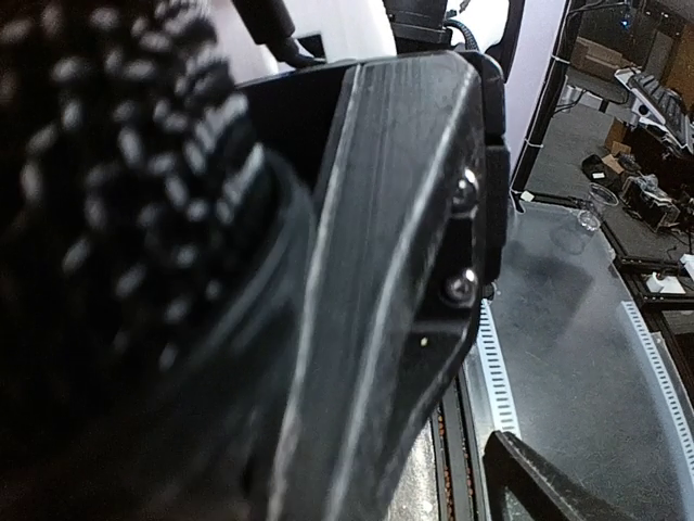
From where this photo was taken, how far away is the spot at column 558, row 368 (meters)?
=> About 0.502 m.
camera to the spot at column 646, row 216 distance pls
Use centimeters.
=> The camera is 225.3 cm from the spot at column 646, row 216.
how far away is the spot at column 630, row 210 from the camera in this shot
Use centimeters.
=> It's 235.5 cm away.
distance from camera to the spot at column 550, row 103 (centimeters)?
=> Roughly 64.0 cm from the viewpoint.
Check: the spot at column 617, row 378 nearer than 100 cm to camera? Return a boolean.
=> True
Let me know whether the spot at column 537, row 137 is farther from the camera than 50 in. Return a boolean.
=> False
